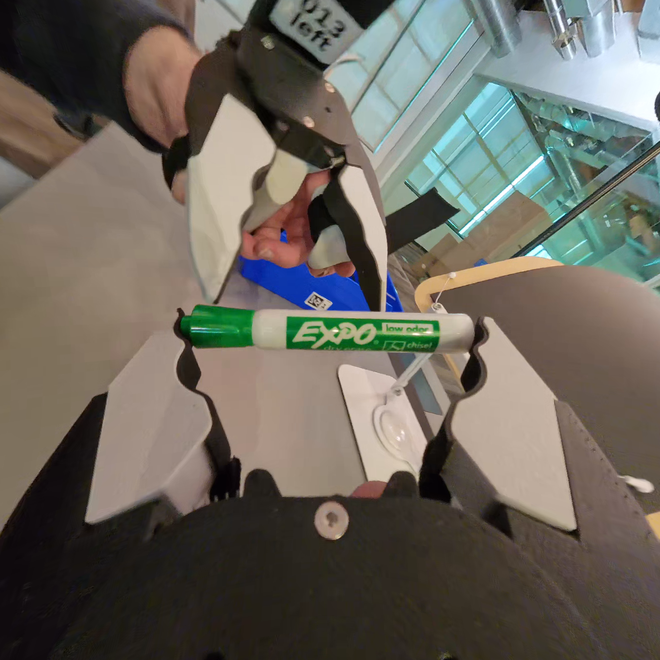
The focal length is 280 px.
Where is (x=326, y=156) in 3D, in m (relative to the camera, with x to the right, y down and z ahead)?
(-0.002, -0.101, 0.161)

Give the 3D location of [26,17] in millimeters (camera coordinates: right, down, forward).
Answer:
(-201, -207, 183)

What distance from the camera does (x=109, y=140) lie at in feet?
1.46

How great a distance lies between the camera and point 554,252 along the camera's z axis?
15.967 ft

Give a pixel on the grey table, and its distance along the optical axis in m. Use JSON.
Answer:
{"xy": [89, 285], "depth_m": 0.275}

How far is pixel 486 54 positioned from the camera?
3.97 metres

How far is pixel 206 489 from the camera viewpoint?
0.07m

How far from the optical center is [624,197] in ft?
12.09

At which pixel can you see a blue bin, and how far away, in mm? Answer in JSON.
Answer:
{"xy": [321, 289], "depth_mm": 460}

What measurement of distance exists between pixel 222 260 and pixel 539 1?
19.696 ft

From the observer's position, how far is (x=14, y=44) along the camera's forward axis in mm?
193

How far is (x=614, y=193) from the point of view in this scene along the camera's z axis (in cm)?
361.3

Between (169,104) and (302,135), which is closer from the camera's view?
(302,135)

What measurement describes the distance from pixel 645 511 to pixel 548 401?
0.28 meters

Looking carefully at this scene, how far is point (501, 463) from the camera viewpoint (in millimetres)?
63

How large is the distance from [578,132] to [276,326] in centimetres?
567.5

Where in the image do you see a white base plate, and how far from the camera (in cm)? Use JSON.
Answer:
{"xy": [360, 410], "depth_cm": 41.4}

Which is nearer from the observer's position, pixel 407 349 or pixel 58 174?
pixel 407 349

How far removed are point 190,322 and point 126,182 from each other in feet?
1.44

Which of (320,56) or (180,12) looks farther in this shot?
(180,12)

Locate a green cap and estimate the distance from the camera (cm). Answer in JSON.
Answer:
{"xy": [221, 327], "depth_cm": 10.9}
